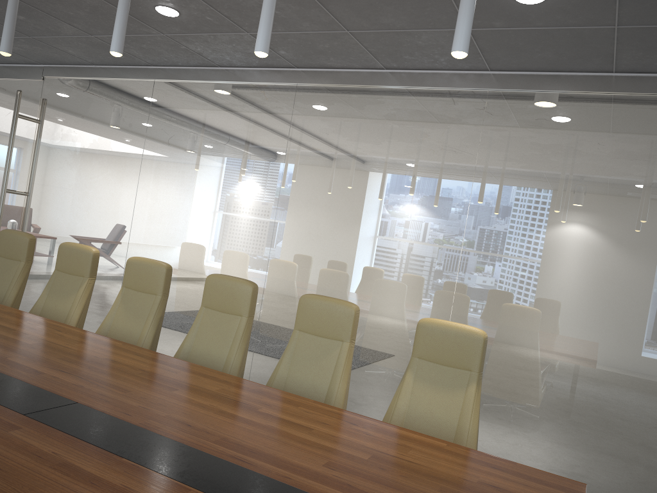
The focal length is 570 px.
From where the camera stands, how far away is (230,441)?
91.7 inches

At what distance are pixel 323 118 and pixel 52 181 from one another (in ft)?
13.2

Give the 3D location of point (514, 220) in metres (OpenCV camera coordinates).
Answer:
(1.62, -0.23, 4.96)

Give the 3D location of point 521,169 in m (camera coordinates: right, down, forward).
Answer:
(1.68, -0.67, 4.96)

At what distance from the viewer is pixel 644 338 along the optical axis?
447 cm

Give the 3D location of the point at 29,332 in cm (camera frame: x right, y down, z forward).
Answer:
(-189, 54, 360)

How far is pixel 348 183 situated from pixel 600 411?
300 cm

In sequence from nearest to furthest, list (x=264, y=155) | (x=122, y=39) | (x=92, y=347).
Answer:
(x=122, y=39)
(x=92, y=347)
(x=264, y=155)

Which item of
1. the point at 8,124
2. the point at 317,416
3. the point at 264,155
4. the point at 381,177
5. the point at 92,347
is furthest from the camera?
the point at 8,124

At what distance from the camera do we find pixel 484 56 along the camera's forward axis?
4764 millimetres

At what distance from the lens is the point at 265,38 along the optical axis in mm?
2801

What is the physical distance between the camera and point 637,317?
4504 mm

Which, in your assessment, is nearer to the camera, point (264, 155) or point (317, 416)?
point (317, 416)

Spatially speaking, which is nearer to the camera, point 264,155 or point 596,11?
point 596,11

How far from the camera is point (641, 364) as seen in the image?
447 cm

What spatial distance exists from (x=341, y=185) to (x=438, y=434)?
2984mm

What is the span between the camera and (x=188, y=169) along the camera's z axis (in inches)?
259

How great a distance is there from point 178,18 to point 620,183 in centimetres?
402

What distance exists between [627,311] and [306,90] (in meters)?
3.67

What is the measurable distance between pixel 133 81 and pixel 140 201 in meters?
1.51

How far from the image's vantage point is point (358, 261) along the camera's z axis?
18.3ft

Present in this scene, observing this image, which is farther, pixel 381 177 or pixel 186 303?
pixel 186 303

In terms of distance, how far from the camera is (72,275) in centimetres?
477
